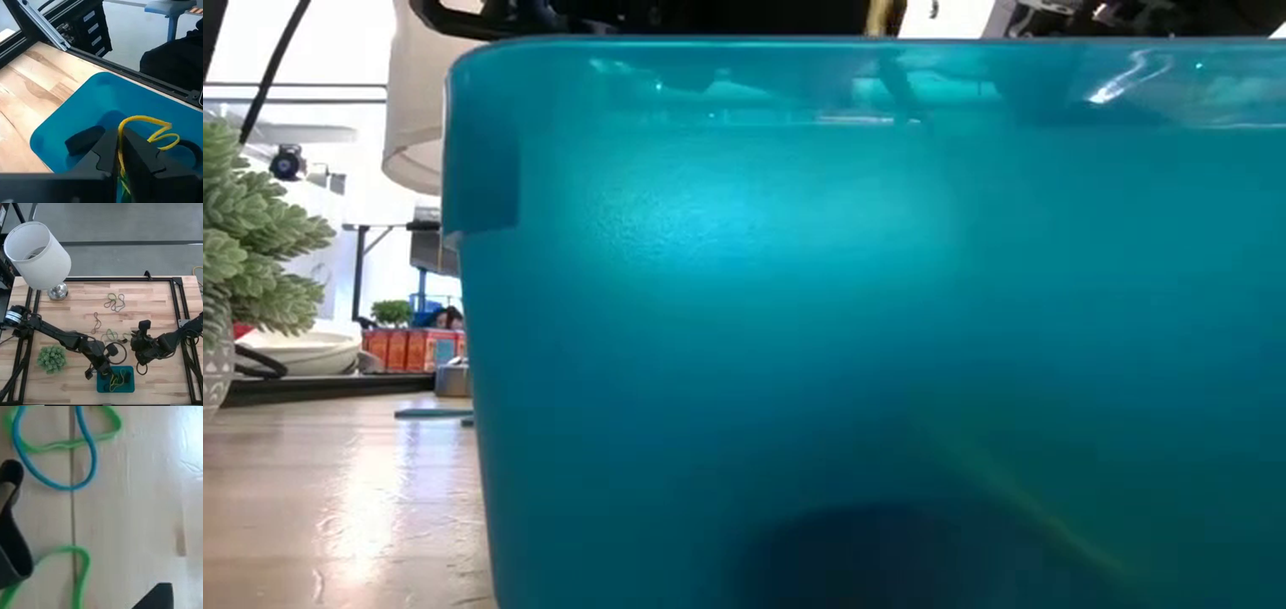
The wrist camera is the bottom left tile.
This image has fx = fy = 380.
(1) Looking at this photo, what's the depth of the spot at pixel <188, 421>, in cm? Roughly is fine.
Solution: It's about 29 centimeters away.
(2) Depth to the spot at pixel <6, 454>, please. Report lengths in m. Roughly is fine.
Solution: 0.21 meters or so.
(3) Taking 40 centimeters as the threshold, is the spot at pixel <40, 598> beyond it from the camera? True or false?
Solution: False.
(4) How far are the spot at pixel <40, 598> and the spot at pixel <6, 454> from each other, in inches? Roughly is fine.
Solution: 3 inches or so.
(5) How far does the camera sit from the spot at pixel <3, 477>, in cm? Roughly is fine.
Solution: About 18 centimeters.
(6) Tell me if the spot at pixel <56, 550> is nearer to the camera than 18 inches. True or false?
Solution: True.
